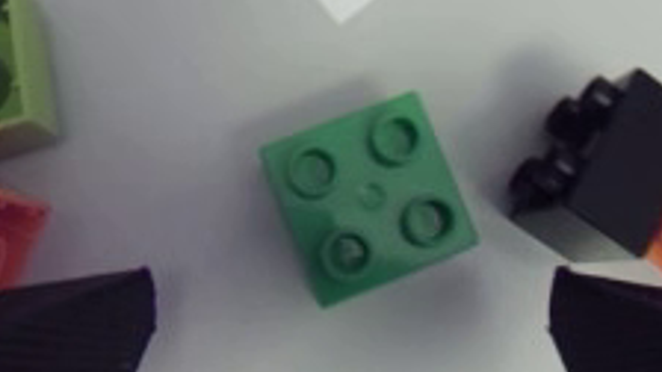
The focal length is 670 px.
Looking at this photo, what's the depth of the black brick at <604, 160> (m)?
0.114m.

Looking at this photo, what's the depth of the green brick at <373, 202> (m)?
0.119m.

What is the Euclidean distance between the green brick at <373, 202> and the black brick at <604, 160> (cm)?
4.2cm.

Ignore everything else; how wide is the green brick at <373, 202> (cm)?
3.1cm.

